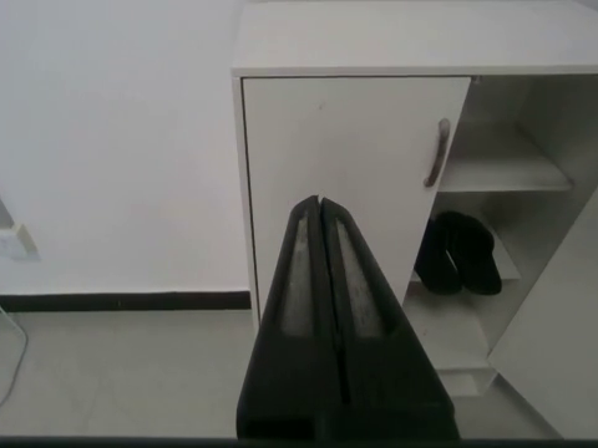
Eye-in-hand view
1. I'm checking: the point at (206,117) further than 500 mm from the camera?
Yep
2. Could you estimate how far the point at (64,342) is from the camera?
900 mm
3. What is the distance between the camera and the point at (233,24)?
564 mm
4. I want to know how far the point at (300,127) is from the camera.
398 mm
